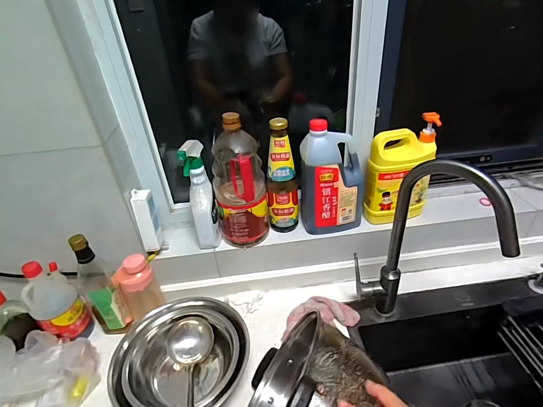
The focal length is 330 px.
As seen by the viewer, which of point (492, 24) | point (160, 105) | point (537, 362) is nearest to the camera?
point (537, 362)

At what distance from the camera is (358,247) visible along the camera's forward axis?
2.532 ft

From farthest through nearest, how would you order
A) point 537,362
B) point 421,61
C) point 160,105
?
point 160,105 > point 421,61 > point 537,362

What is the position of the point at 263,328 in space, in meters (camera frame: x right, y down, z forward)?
(-0.016, 0.275, 0.723)

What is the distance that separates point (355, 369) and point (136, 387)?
409 millimetres

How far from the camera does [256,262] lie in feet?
2.623

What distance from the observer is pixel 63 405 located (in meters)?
0.618

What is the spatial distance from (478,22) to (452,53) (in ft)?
0.319

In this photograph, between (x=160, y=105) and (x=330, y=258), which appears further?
(x=160, y=105)

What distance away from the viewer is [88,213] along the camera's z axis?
686mm

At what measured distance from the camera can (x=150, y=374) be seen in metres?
0.633

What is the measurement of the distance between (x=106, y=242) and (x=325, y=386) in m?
0.531

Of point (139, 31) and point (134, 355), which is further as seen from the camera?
point (139, 31)

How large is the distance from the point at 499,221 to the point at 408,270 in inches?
16.29

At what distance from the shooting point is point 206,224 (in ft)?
2.324

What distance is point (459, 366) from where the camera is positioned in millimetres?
904

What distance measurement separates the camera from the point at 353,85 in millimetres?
699

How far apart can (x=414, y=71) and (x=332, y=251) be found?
70.6cm

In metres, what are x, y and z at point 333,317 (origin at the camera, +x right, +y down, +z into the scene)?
(0.138, 0.250, 0.713)

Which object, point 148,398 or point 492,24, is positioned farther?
point 492,24

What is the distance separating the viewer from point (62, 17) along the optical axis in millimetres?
558

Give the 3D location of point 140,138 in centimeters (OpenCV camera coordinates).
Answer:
(-27.5, -13.7, 70.1)

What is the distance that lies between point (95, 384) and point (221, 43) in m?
1.261
